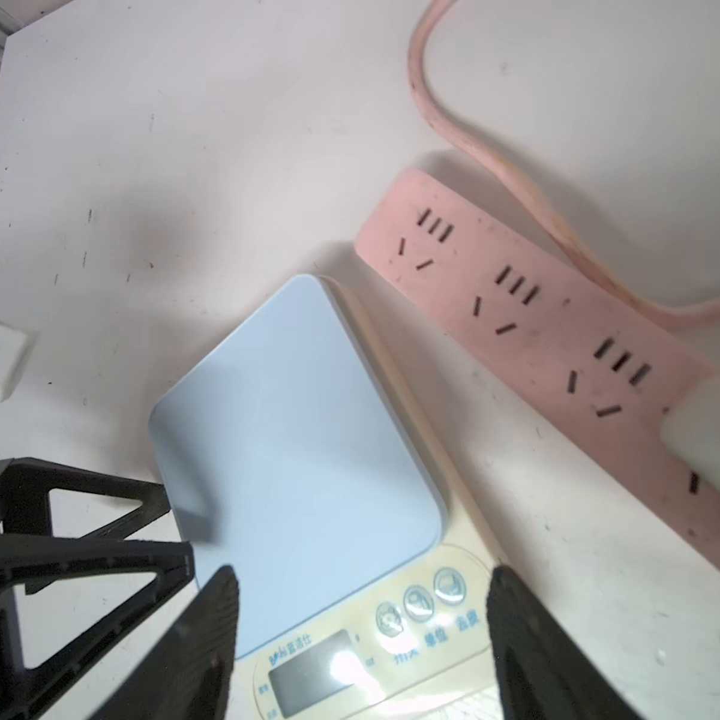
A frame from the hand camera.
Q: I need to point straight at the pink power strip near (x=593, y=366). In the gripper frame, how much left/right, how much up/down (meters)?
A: 0.077 m right / 0.024 m up.
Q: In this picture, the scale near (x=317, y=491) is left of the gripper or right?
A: Left.
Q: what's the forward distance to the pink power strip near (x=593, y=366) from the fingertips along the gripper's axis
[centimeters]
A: Around 5.9 cm.
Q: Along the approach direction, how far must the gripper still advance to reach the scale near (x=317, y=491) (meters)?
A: Around 0.068 m.
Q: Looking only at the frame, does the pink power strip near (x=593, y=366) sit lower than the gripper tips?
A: No.
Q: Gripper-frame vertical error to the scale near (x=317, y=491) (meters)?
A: 0.038 m down.
